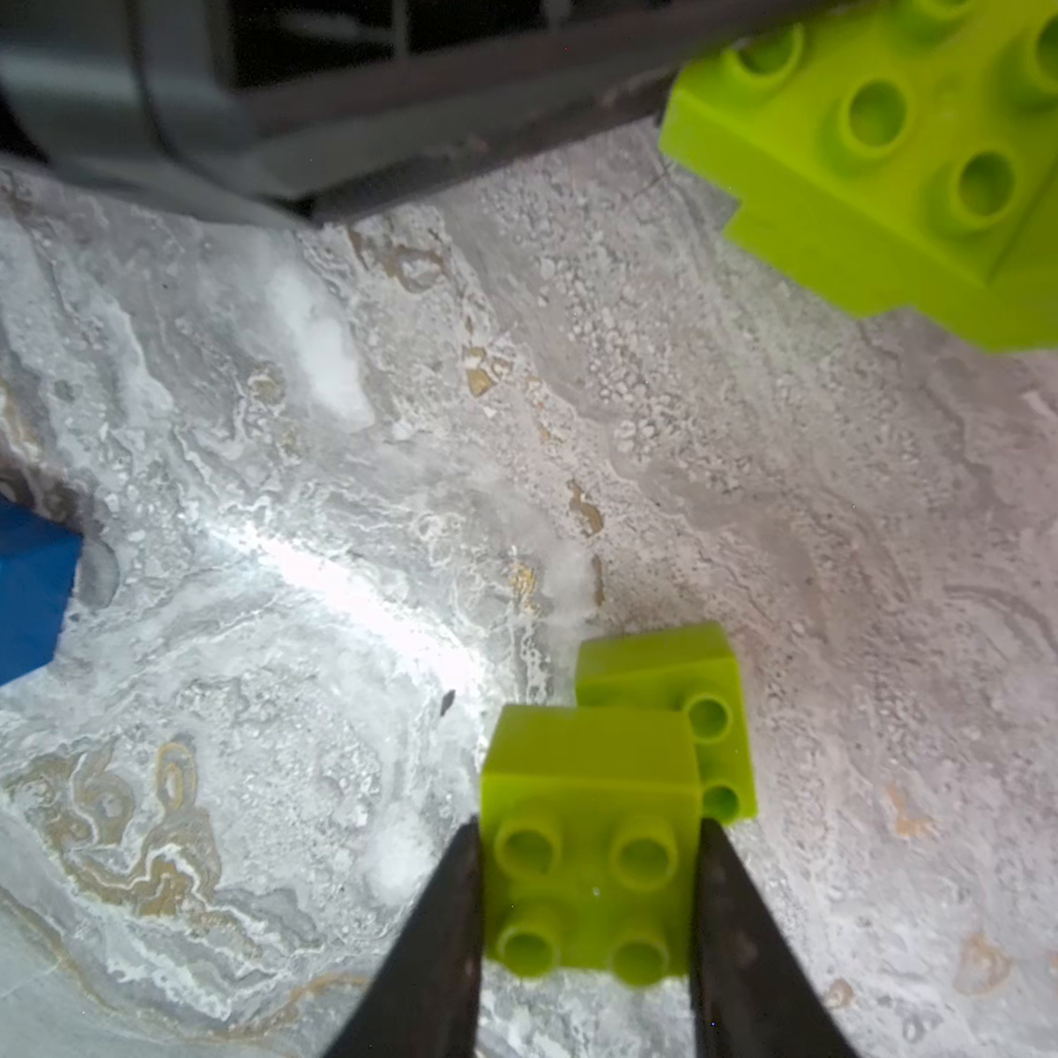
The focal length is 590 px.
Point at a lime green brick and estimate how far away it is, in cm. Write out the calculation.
Location: (882, 126)
Edges: (670, 101), (1047, 176)
Size in the image = √((1047 - 670)² + (176 - 101)²) = 384 px
Physical size ≈ 4.9 cm
Distance from the camera = focal length · physical size / size in the image = 590 · 4.9 / 384 = 7.5 cm
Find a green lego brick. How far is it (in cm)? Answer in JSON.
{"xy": [588, 780], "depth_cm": 8.4}
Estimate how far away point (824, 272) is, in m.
0.105
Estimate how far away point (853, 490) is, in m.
0.123
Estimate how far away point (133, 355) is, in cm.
12.5
